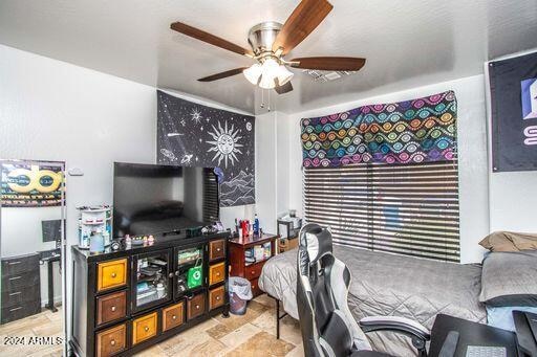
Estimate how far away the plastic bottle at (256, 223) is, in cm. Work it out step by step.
Opposite edges: (255, 213), (256, 235)
Physical size ≈ 30.0 cm
Size in the image = √((256 - 255)² + (235 - 213)²) = 22 px
Focal length ≈ 280 px
Depth = focal length · physical size / size in the image = 280 · 30.0 / 22 = 381.8 cm
